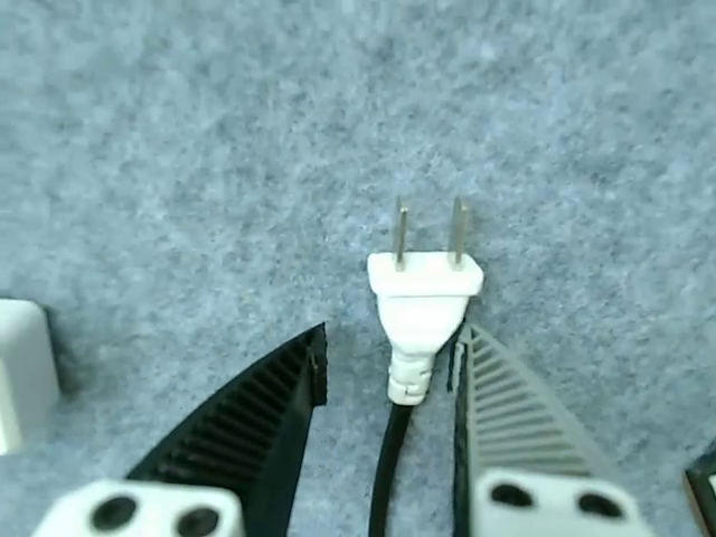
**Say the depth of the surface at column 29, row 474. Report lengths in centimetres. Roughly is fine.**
14 centimetres.

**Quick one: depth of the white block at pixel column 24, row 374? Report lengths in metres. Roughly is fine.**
Around 0.11 metres.

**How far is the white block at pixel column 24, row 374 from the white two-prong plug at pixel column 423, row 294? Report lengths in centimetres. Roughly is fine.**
About 9 centimetres.

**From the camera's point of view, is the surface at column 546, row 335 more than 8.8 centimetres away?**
yes

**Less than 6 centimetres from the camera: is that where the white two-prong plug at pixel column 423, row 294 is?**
no

